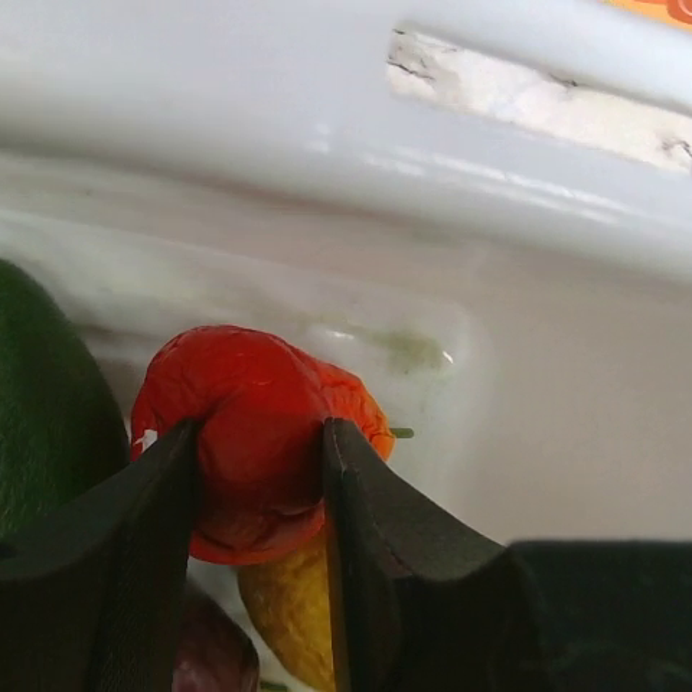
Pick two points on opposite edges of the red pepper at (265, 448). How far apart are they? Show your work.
True size ~ 5.5 cm
Edges: (196, 329), (315, 532)
Apparent size = sqrt((315 - 196)**2 + (532 - 329)**2) = 235 px
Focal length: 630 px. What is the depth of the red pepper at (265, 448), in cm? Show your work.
Distance = focal length * true size / apparent size = 630 * 5.5 / 235 = 14.7 cm
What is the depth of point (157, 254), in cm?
18.9
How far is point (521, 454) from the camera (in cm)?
21.3
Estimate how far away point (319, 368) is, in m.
0.16
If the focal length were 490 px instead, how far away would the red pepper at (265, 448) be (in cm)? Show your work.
Distance = focal length * true size / apparent size = 490 * 5.5 / 235 = 11.5 cm
